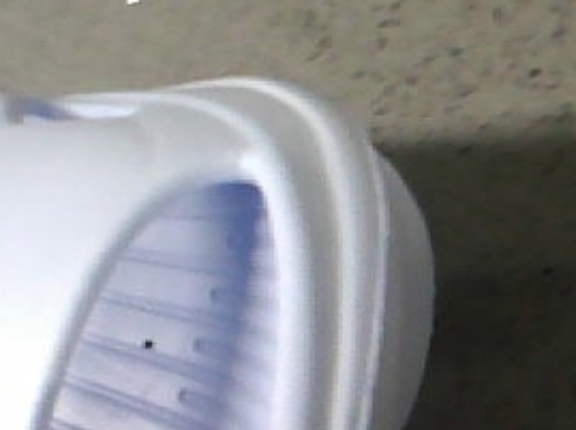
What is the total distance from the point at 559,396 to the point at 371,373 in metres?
0.113

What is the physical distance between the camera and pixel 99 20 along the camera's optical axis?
0.498 meters

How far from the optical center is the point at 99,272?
0.150m

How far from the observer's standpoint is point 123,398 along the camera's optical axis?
18.3 cm

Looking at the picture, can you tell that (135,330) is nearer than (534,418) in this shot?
Yes

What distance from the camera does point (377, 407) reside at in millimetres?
106

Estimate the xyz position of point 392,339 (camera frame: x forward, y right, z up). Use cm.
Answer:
(11.0, 1.1, -1.3)

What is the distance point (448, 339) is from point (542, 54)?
0.070m

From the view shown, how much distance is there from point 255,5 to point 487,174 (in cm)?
15.3

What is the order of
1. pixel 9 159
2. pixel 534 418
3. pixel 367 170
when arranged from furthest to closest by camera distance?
pixel 534 418
pixel 9 159
pixel 367 170

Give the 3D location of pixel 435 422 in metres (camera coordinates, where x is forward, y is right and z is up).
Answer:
(0.232, 0.033, -0.046)

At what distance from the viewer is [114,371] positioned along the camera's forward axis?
18.5 centimetres

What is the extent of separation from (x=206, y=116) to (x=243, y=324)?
40 millimetres

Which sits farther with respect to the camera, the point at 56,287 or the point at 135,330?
the point at 135,330

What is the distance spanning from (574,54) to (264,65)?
0.444 ft

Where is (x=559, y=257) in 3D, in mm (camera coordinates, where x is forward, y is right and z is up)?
(221, 57, -9)

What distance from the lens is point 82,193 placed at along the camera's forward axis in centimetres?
15.8

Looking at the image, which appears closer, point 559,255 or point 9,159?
point 9,159

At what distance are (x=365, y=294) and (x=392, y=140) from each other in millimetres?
176

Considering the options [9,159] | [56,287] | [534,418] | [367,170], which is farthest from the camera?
[534,418]

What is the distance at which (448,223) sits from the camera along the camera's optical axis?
25.3 cm

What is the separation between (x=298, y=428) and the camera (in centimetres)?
10.2

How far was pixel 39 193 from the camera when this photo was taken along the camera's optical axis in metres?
0.163
